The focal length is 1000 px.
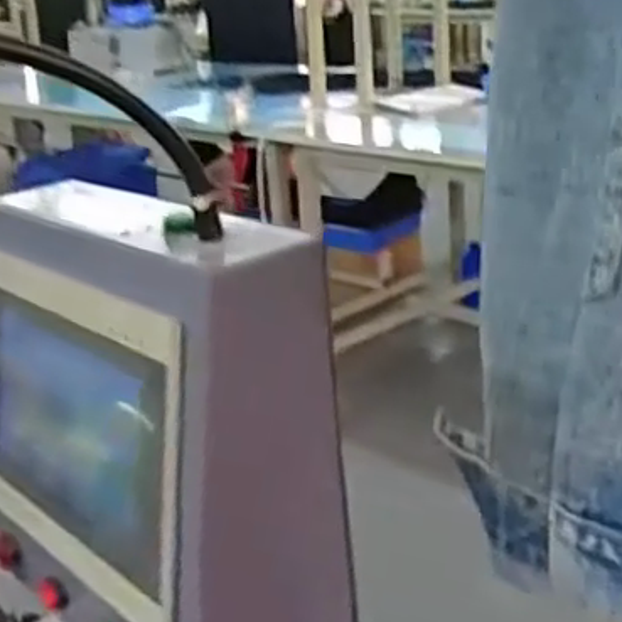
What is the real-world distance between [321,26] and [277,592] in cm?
224.7

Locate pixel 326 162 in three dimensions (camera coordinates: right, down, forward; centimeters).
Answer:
(4.2, -42.5, 282.9)

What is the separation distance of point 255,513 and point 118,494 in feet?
0.228

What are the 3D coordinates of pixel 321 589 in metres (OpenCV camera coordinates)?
(0.004, 0.129, 0.479)

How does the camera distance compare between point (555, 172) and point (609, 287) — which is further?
point (555, 172)

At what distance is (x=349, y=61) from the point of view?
103.81 inches

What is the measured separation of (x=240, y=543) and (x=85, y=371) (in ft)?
0.375

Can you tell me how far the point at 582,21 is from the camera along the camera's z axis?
0.483m

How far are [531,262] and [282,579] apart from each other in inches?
8.23

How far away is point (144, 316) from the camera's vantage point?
0.440m

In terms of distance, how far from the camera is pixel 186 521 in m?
0.438

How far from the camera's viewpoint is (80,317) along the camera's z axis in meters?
0.477

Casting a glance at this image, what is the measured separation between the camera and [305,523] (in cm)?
46.5

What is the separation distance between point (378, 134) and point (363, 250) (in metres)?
0.346

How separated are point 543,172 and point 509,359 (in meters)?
0.106

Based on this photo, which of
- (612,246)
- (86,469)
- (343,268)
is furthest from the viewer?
(343,268)

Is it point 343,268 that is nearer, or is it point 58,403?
point 58,403

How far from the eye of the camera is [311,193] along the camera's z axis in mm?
2510

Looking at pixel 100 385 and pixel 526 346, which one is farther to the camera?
pixel 526 346

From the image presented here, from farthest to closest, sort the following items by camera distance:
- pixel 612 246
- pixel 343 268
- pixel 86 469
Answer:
pixel 343 268 → pixel 86 469 → pixel 612 246

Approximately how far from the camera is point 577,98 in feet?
1.639

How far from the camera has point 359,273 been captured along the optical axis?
116.60 inches

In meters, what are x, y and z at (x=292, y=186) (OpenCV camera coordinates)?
(-0.049, -0.322, 2.546)
